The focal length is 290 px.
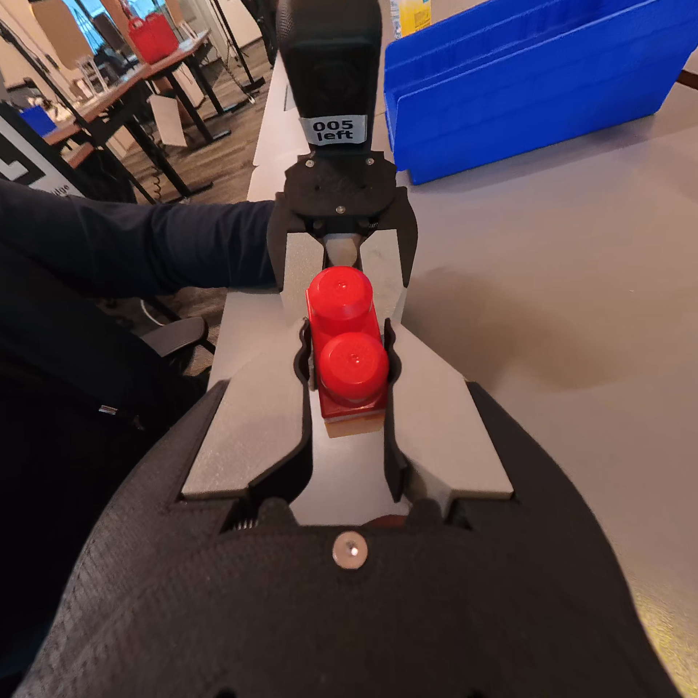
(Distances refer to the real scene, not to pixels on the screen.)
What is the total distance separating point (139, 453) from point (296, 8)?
403 millimetres

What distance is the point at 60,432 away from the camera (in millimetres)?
291

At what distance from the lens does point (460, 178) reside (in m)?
0.367

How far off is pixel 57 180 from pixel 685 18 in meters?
0.973

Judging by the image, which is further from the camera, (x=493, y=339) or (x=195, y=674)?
(x=493, y=339)

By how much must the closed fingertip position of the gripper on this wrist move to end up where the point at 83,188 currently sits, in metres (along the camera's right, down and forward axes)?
(-0.578, -0.336, 0.485)

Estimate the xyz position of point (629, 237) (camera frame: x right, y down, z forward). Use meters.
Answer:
(0.238, -0.095, 0.249)

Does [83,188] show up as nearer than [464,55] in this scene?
No

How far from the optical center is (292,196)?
192 mm

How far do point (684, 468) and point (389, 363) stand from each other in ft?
0.607

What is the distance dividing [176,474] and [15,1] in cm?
617.5

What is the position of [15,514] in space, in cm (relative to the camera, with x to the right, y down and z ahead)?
(-28.4, 14.1, 24.9)

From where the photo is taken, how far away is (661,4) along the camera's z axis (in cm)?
24.4

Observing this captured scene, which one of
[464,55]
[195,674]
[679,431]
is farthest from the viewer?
[464,55]

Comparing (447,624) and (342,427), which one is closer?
(447,624)

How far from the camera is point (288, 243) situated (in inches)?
7.45

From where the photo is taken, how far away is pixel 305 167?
19.8 cm

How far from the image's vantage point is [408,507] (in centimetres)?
19.2

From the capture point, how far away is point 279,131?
26.46 inches

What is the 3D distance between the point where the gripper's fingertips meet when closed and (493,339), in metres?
0.145

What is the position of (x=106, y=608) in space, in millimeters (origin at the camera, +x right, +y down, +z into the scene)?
(-38, 41, 46)

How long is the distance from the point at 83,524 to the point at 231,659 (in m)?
0.372

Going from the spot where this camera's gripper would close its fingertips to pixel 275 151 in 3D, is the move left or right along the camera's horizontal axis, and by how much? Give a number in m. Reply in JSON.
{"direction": "left", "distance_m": 0.155}

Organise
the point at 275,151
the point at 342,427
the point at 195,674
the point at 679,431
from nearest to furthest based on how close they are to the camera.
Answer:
the point at 195,674 < the point at 342,427 < the point at 679,431 < the point at 275,151

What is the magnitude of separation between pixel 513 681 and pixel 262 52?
6.656m

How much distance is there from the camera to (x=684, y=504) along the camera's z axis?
153 millimetres

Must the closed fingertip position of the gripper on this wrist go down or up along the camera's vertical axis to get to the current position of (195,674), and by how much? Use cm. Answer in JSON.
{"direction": "down", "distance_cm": 5.6}
